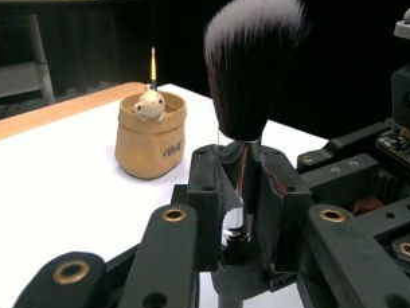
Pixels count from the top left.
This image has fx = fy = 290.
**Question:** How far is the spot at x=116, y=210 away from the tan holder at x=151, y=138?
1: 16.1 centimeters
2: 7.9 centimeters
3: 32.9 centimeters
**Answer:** 2

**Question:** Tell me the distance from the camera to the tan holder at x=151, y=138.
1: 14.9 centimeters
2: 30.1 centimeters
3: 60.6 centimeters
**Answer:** 2

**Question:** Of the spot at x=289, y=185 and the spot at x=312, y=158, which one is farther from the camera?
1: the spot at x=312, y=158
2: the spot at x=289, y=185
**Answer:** 1

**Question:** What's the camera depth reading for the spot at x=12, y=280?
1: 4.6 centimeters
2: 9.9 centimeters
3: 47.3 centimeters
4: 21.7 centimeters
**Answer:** 4

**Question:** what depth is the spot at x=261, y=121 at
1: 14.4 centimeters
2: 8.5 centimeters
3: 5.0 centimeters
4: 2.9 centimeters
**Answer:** 2

